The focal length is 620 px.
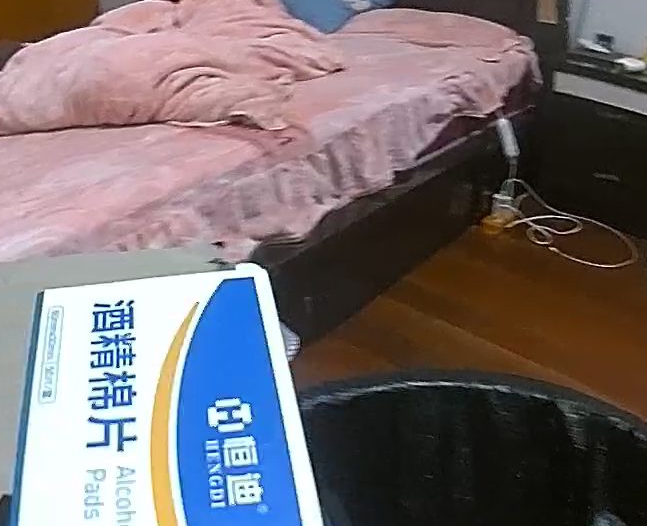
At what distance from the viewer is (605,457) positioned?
316 millimetres

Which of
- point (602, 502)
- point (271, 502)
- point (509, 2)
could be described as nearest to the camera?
point (271, 502)

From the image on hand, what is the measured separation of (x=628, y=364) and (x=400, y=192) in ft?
2.014

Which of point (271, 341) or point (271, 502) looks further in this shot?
point (271, 341)

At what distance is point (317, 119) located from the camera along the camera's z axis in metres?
1.159

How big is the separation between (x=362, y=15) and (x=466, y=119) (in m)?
0.768

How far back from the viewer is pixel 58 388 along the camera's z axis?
0.110 m

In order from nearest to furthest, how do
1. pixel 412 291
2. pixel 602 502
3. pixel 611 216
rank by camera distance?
1. pixel 602 502
2. pixel 412 291
3. pixel 611 216

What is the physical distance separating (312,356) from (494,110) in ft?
2.994

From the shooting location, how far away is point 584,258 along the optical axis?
5.139ft

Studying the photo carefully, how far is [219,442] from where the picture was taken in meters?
0.104

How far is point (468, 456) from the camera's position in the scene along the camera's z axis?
0.348 meters

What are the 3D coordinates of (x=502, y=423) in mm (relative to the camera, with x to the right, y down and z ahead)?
(109, 89, 345)

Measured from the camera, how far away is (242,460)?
102 mm

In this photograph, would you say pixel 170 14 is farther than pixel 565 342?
Yes

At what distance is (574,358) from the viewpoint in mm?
1208

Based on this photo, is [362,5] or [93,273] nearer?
[93,273]

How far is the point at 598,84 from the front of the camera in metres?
1.600

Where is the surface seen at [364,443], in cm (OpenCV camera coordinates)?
(2.6, 10.3, 34.6)

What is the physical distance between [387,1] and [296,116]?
126.1cm

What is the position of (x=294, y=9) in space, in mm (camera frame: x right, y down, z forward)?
(-60, -890, 2033)

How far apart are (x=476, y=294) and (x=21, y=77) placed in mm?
1120

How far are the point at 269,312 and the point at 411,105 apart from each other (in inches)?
51.35
